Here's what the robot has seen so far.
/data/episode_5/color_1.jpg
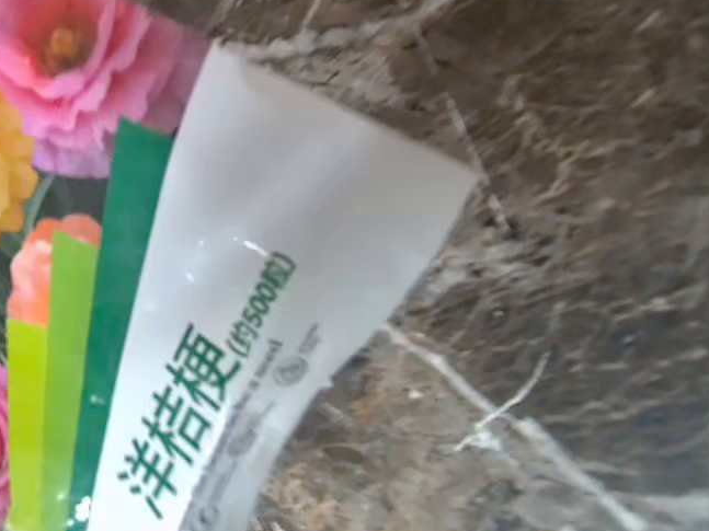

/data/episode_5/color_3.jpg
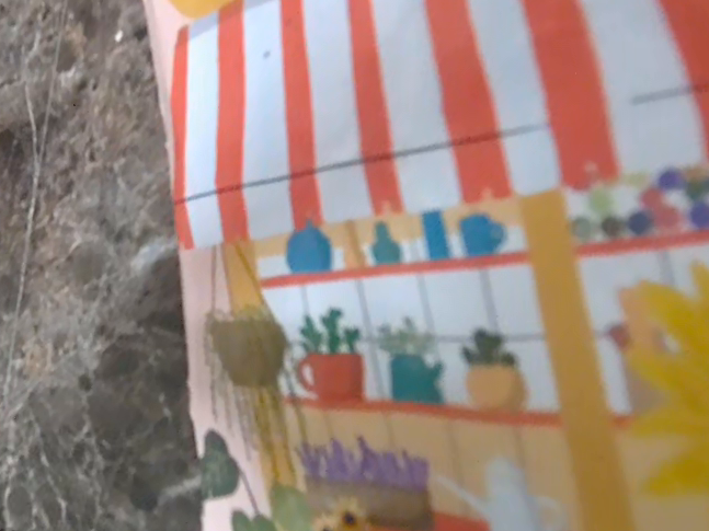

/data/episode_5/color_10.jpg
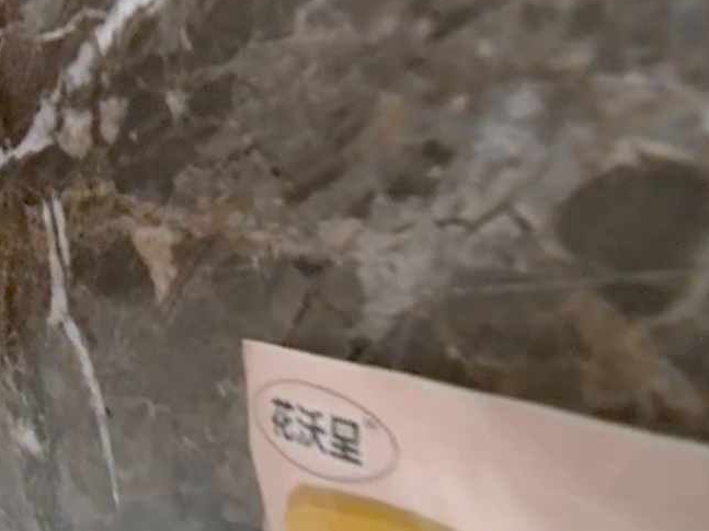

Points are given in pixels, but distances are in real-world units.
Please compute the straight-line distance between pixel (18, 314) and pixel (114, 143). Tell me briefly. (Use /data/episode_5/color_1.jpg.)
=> Approximately 3.6 cm.
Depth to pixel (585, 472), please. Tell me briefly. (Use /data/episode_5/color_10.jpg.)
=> It's 10.6 cm away.
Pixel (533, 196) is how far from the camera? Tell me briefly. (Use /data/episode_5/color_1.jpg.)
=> About 17.5 cm.
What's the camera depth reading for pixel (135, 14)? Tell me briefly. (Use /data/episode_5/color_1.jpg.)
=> About 9.4 cm.
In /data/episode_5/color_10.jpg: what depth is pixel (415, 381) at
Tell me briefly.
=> About 11.4 cm.
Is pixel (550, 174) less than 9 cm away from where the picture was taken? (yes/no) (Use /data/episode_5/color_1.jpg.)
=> No
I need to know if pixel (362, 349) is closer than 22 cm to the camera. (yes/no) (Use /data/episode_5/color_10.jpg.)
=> Yes
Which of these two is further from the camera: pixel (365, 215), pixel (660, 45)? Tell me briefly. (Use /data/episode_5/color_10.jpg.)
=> Farther: pixel (365, 215)
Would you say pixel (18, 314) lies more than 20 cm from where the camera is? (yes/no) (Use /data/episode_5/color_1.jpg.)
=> No
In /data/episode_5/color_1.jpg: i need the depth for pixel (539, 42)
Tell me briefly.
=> Roughly 16.7 cm.
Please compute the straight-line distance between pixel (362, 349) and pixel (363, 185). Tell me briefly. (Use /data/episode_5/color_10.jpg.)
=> Roughly 2.5 cm.
